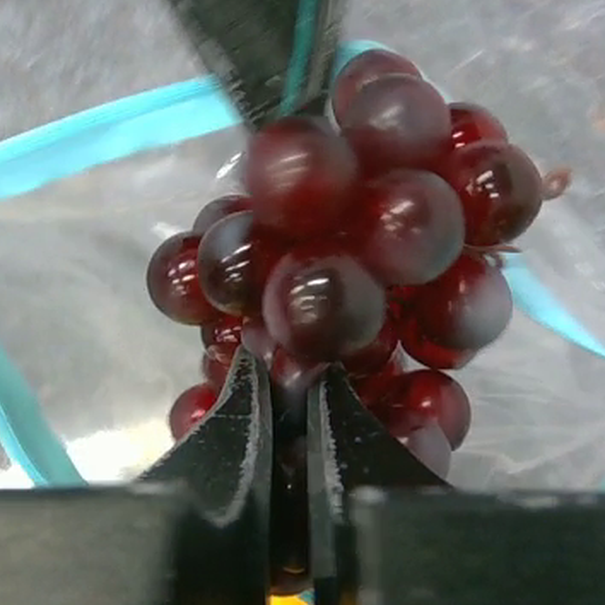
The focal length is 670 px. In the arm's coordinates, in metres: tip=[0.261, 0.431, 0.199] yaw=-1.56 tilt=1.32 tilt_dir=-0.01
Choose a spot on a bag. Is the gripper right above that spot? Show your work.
Bag: pixel (21, 240)
Spot straight below the gripper: (296, 368)
Gap right in the image ~ -0.136 m
Gap up in the image ~ 0.129 m
Image right, in the arm's axes = (cos(yaw), sin(yaw)) = (cos(-1.56), sin(-1.56)) = (0.011, -1.000)
Image up, in the arm's axes = (-sin(yaw), cos(yaw)) = (1.000, 0.011)
Move = gap right * image right + gap up * image up = -0.136 * (0.011, -1.000) + 0.129 * (1.000, 0.011) = (0.128, 0.137) m
New position = tip + move = (0.261, 0.431) + (0.128, 0.137) = (0.389, 0.568) m
Distance to move = sqrt(0.128**2 + 0.137**2) = 0.187 m
Lined up (within 0.02 m)? 0.187 >= 0.02, so no
